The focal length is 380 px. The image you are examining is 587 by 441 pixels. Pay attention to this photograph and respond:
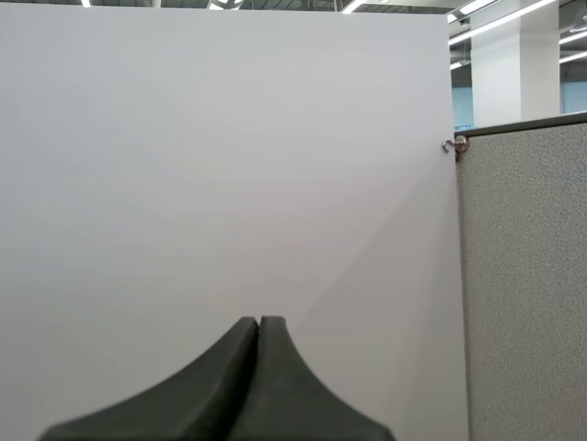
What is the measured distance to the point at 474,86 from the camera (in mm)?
4203

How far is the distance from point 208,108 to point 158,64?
2.25 inches

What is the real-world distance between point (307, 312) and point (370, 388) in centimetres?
13.9

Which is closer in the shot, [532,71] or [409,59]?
[409,59]

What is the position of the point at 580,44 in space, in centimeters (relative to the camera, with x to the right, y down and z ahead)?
(320.3, -197.1, 418.9)

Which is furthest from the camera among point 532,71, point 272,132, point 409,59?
point 532,71

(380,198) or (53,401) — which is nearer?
(53,401)

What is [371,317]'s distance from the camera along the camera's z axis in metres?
0.466

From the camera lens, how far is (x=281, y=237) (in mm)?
415

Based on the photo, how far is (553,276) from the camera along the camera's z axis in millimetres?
396

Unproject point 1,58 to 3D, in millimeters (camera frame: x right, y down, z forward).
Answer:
(-235, -130, 315)

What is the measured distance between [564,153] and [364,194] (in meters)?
0.204

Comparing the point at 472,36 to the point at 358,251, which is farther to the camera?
the point at 472,36

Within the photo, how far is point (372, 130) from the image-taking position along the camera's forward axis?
1.450 feet

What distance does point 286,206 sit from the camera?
0.414 m

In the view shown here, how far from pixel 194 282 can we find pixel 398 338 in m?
0.270

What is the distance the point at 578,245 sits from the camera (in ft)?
1.207

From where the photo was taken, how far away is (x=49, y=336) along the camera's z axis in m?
0.342

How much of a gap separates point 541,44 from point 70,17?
4657 mm

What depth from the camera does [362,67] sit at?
1.411 feet

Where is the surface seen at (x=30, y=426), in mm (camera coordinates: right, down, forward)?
(-236, 185, 343)

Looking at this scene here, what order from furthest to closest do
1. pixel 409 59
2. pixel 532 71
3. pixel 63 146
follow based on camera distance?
pixel 532 71, pixel 409 59, pixel 63 146

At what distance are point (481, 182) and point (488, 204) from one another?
0.028m
